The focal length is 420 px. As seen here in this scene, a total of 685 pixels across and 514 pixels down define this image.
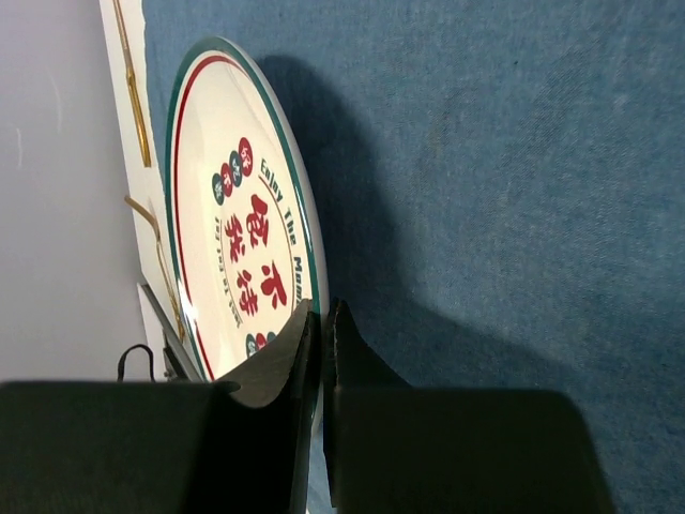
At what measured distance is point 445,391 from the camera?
34 mm

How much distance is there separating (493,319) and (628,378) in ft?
0.12

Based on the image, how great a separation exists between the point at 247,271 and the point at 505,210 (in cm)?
14.8

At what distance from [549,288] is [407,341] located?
62 millimetres

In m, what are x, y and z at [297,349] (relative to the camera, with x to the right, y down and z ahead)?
(-0.010, 0.020, 0.096)

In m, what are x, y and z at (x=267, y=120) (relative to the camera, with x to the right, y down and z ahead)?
(-0.030, -0.057, 0.167)

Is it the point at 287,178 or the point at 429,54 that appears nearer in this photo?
the point at 429,54

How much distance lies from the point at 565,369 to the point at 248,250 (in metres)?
0.16

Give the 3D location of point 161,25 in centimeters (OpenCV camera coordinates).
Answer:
(-14.7, -19.3, 33.6)

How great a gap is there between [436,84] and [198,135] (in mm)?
157

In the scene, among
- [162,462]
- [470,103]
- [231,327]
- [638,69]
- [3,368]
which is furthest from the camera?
[3,368]

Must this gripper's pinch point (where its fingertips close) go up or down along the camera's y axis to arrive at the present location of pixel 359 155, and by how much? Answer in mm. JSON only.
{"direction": "up", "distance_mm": 56}

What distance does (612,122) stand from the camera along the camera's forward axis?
0.08 m

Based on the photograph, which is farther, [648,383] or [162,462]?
[648,383]

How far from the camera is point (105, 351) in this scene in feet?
2.64

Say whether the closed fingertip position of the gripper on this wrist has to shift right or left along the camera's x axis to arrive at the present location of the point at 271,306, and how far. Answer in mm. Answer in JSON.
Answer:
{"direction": "left", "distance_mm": 29}

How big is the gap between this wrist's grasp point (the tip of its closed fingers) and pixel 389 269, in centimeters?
2.7

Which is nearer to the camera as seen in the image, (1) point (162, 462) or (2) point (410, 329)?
(1) point (162, 462)

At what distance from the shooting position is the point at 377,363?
8.9 cm

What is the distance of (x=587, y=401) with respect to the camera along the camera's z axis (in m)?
0.10

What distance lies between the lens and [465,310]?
127 millimetres

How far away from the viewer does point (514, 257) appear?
109 mm

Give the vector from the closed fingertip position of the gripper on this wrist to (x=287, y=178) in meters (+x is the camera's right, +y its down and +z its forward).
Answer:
(-0.016, -0.050, 0.017)

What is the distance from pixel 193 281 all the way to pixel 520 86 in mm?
231

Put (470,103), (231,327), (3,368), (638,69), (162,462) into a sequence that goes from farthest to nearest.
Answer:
(3,368) > (231,327) > (470,103) > (638,69) > (162,462)

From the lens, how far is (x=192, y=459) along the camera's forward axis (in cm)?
3.0

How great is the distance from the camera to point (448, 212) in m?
0.12
